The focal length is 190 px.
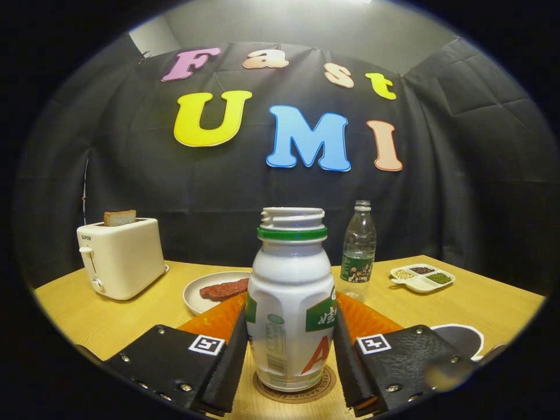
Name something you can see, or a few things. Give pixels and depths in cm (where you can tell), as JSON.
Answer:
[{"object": "coaster", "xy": [297, 396]}, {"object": "toaster", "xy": [119, 256]}, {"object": "clear bottle", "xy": [357, 251]}, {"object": "divided dish", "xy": [422, 278], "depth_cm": 33.1}, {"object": "plate", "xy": [192, 297], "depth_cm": 28.7}, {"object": "desk", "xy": [487, 303]}]

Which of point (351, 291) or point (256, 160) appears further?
point (256, 160)

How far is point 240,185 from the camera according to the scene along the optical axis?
625mm

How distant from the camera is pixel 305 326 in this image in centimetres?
8.5

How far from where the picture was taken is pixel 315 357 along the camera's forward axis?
8.7 cm

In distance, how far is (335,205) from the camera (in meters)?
0.66

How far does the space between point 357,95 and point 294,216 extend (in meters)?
0.88

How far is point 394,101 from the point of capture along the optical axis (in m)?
0.69

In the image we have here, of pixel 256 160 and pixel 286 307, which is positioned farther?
pixel 256 160

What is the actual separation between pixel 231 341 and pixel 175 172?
667 millimetres

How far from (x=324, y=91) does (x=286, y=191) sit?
522 mm

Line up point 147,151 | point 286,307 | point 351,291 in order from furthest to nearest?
point 147,151 → point 351,291 → point 286,307

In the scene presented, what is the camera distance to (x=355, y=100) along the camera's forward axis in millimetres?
656

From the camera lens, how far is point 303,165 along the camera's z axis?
0.65 m

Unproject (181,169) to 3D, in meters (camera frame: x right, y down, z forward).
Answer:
(-0.349, -0.165, 0.597)

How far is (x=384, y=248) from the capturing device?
0.68 meters

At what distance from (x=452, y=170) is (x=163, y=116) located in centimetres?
130.4

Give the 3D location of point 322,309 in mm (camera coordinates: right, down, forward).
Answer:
(22, 62, 89)
